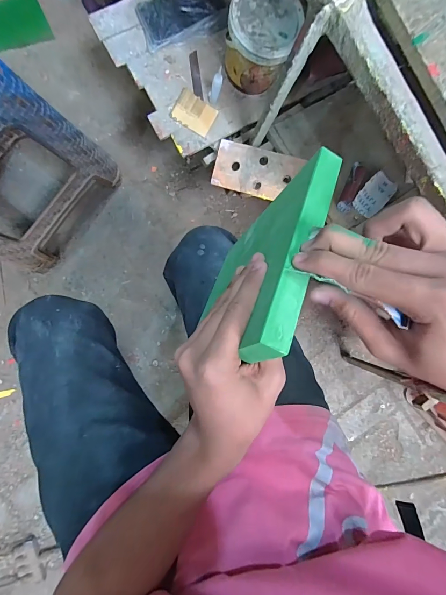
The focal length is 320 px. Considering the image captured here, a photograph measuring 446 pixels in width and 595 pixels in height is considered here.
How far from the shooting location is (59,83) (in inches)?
35.14

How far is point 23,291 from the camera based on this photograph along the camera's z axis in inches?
35.26

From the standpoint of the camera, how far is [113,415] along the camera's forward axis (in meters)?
0.379

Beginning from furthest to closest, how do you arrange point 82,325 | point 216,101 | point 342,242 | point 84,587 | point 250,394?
point 216,101 > point 82,325 > point 84,587 > point 250,394 > point 342,242

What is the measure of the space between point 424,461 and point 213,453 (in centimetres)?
117.2

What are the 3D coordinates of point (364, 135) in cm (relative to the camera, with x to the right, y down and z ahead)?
(28.8, -32.9, 65.2)

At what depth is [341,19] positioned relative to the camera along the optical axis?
0.361m

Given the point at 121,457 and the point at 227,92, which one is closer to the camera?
the point at 121,457

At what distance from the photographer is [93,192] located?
882 millimetres

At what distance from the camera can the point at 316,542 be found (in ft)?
0.983

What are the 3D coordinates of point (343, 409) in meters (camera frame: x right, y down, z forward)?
(0.389, 0.363, 1.035)

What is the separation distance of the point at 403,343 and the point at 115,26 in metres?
0.763

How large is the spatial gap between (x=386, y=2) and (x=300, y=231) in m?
0.334

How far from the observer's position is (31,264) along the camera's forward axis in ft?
2.628

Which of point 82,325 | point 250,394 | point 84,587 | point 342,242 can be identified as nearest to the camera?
point 342,242

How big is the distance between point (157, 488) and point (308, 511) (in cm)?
15.6

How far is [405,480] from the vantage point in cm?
107.2

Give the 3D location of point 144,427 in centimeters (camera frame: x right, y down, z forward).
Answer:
(-9.2, 15.3, 37.7)

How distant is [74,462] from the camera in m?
0.348

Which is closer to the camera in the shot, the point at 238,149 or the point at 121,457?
the point at 121,457

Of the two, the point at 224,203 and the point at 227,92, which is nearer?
the point at 227,92

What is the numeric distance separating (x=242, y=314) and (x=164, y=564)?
0.232 meters

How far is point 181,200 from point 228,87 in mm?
345
